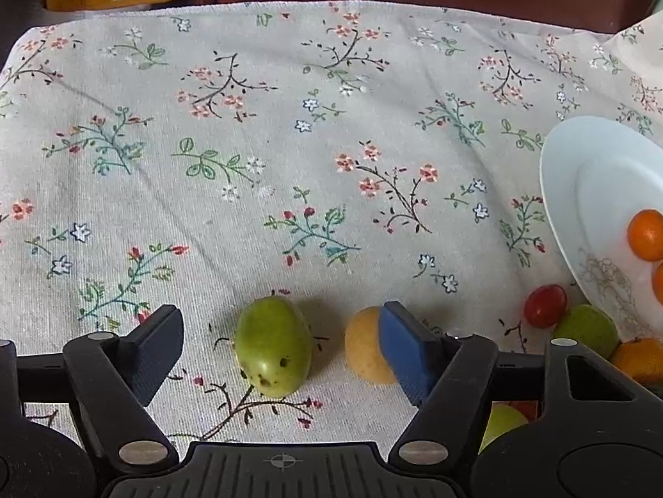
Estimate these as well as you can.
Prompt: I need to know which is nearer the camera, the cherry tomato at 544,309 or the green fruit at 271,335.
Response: The green fruit.

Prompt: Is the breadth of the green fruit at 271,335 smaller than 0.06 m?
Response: Yes.

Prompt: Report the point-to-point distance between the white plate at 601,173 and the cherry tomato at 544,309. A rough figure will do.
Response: Approximately 0.14 m.

